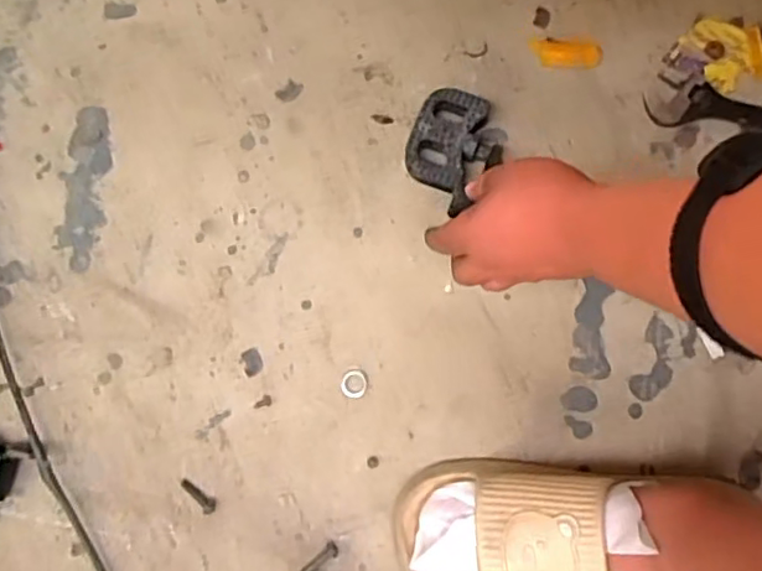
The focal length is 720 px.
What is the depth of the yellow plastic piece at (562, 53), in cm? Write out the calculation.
Opposite edges: (534, 52), (602, 55)
Physical size ≈ 6.2 cm
Size in pixels = √((602 − 534)² + (55 − 52)²) = 68 px
Distance from the camera = focal length × physical size ÷ size in pixels = 720 × 6.2 ÷ 68 = 65.6 cm
